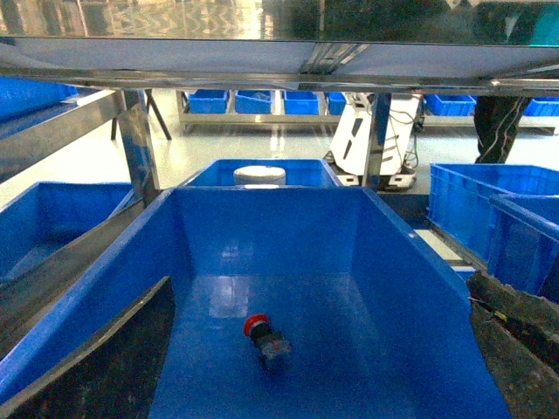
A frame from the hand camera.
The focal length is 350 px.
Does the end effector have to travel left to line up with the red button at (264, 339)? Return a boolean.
true

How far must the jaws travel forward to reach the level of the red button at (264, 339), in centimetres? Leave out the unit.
22.9

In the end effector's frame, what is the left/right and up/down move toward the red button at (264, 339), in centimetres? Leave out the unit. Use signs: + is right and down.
-3.4, 28.9

